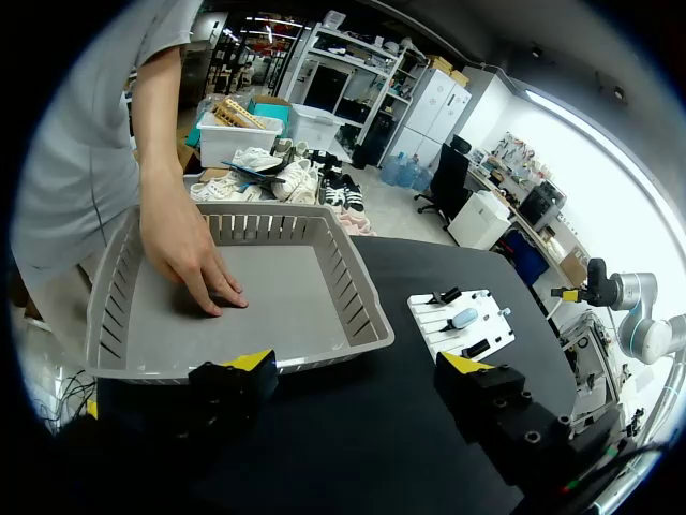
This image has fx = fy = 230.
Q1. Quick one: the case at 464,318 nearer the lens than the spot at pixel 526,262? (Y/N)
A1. Y

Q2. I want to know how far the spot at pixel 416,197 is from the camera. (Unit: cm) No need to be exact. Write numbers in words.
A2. two hundred ninety-five centimetres

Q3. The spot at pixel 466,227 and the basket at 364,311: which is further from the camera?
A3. the spot at pixel 466,227

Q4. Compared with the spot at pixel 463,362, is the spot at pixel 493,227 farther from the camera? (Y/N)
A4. Y

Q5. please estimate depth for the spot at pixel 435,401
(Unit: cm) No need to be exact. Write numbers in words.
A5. twenty-eight centimetres

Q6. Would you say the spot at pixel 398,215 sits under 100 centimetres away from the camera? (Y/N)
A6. N

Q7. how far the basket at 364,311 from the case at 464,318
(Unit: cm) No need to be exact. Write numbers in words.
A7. nineteen centimetres

